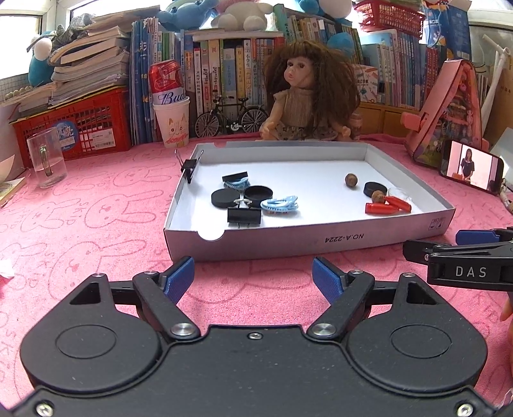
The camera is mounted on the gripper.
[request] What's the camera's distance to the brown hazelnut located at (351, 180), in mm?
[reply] approx. 304 mm
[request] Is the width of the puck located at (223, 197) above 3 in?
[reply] no
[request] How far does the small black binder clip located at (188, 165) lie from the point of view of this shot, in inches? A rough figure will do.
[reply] approx. 11 in
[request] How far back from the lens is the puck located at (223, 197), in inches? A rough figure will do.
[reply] approx. 10 in
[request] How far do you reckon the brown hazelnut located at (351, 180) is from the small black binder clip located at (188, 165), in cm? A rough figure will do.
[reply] approx. 21 cm
